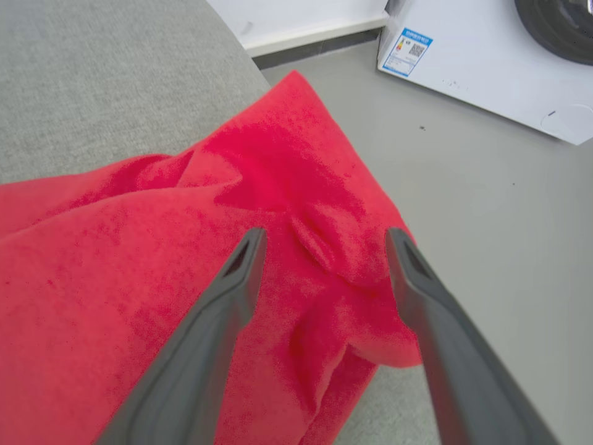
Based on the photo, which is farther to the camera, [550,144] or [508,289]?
[550,144]

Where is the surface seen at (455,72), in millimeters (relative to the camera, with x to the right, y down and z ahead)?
(394, -372, 710)

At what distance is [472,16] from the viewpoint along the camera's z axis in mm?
581

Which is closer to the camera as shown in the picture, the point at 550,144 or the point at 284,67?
the point at 284,67

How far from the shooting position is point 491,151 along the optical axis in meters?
0.77

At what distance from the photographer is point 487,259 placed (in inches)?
23.65

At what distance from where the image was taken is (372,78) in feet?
2.53

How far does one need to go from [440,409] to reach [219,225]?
4.10 inches

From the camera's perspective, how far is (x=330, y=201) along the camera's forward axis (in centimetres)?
13.8

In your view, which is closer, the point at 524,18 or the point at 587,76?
the point at 524,18

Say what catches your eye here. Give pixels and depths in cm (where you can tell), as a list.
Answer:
- grey floor (544, 247): 66.8 cm
- red garment (112, 279)
- white washing machine (544, 68): 64.3 cm

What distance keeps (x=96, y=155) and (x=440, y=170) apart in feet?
2.33

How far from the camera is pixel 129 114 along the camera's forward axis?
177mm

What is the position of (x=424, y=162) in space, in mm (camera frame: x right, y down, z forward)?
(308, -144, 707)

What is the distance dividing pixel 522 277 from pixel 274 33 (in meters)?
0.74

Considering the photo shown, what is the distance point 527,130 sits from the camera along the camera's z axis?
2.742 feet

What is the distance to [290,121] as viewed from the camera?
0.14 m

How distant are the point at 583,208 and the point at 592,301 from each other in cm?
25.2
